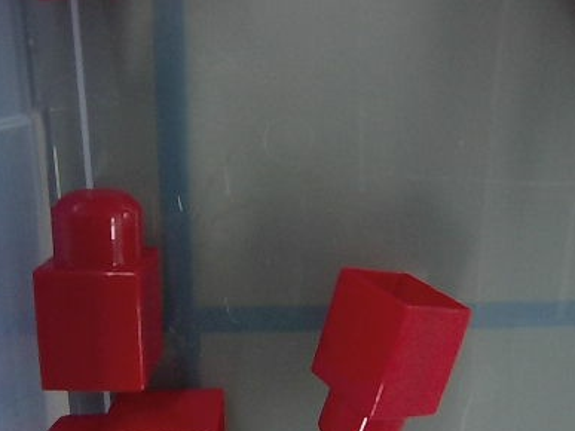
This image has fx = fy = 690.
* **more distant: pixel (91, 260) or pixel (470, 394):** pixel (470, 394)
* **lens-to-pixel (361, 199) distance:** 22.0 cm
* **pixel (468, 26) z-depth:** 21.1 cm
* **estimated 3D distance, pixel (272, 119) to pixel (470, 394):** 11.6 cm
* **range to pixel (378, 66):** 21.3 cm
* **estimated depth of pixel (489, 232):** 22.4 cm
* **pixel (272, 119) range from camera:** 21.4 cm
